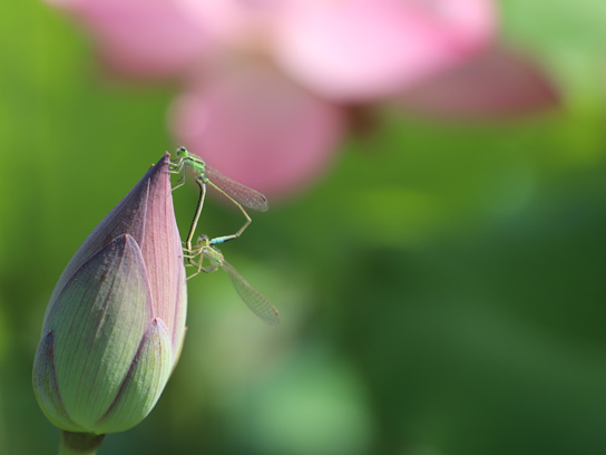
### From this photo, how wide is the mating damselfly pair at (205, 244)? Answer in inches.
~0.8 inches.

### Could you tell me how long the unopened lotus flower bud at (116, 317) is in the real world? Answer in inches.
~2.2 inches.

### What is the true length of the mating damselfly pair at (205, 244), not its size in pixels? Answer in inches.
~1.8 inches.

### For this image, determine the depth of the unopened lotus flower bud at (116, 317). Answer in inches.
~11.0 inches.

